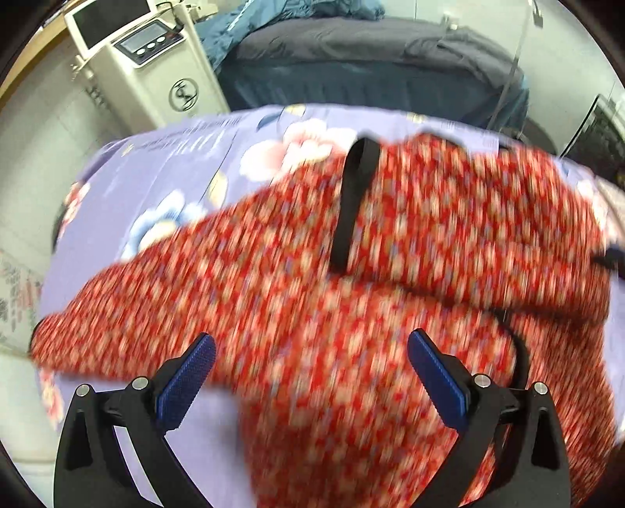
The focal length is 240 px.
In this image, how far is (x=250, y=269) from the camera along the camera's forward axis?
0.200 m

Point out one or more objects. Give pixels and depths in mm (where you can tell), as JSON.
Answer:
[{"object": "white appliance", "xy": [156, 66]}, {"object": "lilac floral sheet", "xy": [183, 164], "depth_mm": 346}]

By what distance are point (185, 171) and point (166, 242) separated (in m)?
0.183

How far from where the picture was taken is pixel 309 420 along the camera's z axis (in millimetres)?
138

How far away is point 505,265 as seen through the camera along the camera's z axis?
0.500 ft

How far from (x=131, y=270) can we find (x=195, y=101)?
83.5 cm

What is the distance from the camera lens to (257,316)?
17.7cm

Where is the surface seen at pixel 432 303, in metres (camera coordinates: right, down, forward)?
(0.099, 0.033, 0.180)

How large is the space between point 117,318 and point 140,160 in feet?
1.218

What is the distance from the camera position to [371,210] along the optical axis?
0.171 m

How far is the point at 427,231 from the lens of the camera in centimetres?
16.7

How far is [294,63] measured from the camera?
2.498 feet

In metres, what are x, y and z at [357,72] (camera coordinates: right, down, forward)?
(0.168, -0.712, 0.678)

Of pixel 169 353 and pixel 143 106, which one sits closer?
pixel 169 353

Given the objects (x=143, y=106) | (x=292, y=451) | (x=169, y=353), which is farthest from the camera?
(x=143, y=106)

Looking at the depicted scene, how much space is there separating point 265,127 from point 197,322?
30.5 cm

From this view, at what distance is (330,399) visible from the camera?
14.7 cm

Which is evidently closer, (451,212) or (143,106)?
(451,212)
